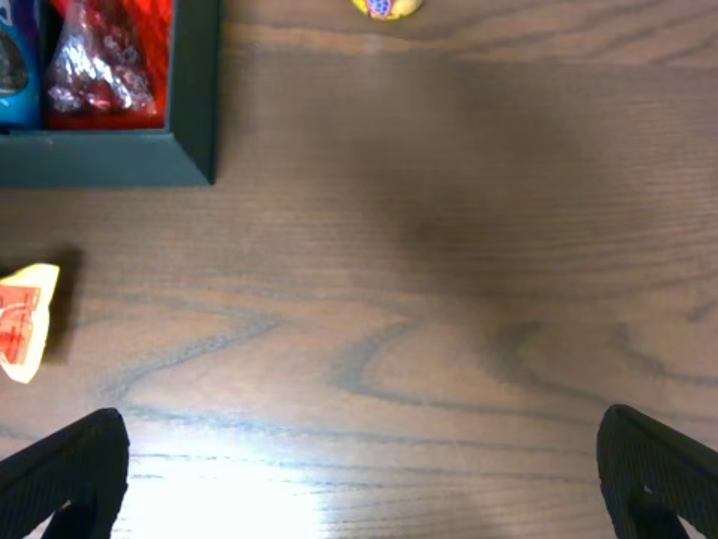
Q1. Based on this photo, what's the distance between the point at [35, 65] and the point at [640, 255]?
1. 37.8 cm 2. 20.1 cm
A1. 1

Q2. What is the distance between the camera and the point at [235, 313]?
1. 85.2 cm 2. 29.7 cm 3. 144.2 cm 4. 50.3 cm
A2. 2

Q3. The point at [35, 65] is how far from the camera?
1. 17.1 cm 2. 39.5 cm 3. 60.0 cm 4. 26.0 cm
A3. 4

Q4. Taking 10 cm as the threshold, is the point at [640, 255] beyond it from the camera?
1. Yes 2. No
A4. 1

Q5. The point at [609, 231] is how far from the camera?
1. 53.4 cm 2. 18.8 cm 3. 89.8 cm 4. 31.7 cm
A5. 4

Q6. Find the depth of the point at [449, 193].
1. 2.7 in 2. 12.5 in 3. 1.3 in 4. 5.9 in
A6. 2

